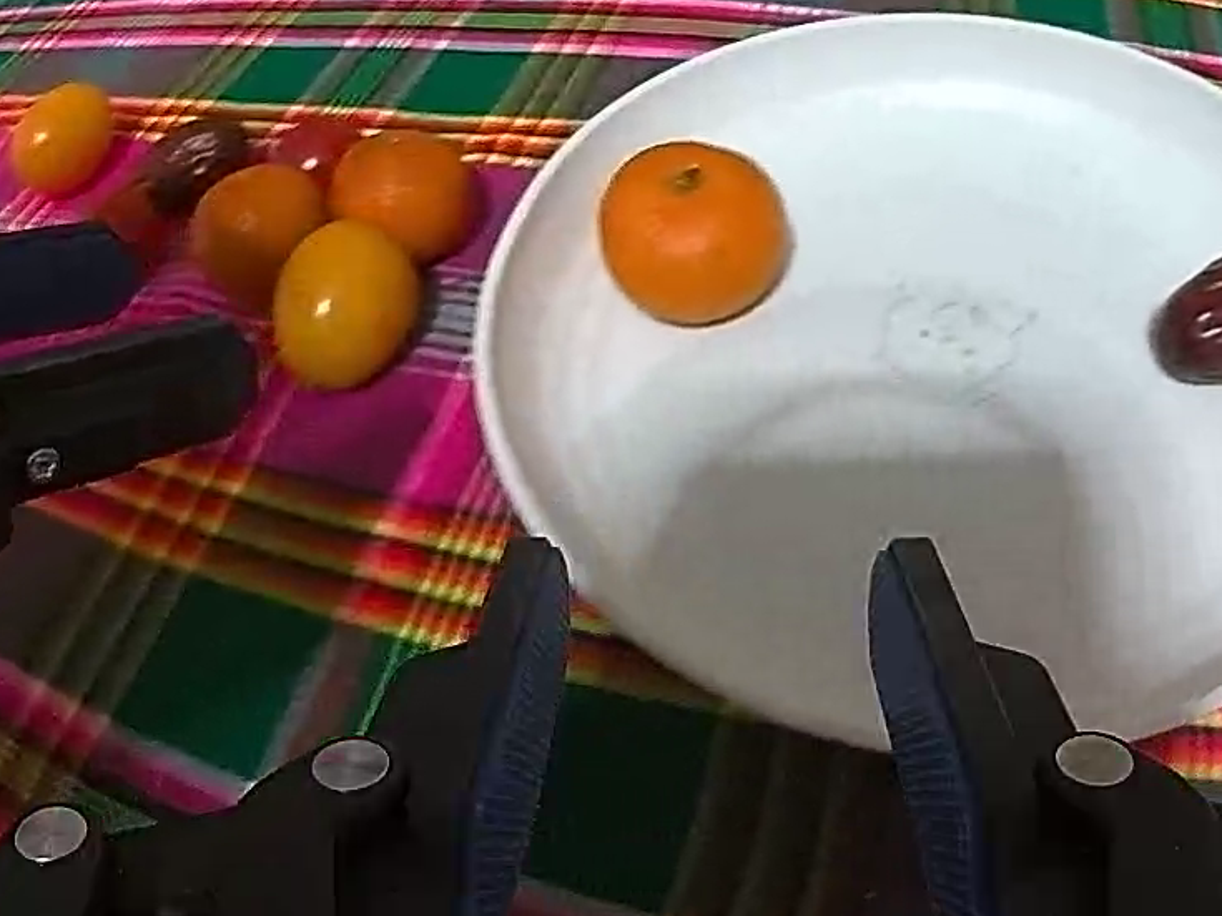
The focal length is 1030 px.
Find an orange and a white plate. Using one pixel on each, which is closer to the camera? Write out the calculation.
Orange: pixel (694, 233), depth: about 20.5 cm
White plate: pixel (998, 195), depth: about 24.4 cm
Comparison: 20.5 < 24.4
Answer: orange
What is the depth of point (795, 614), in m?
0.173
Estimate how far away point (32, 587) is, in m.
0.187
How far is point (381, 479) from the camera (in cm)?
20.5
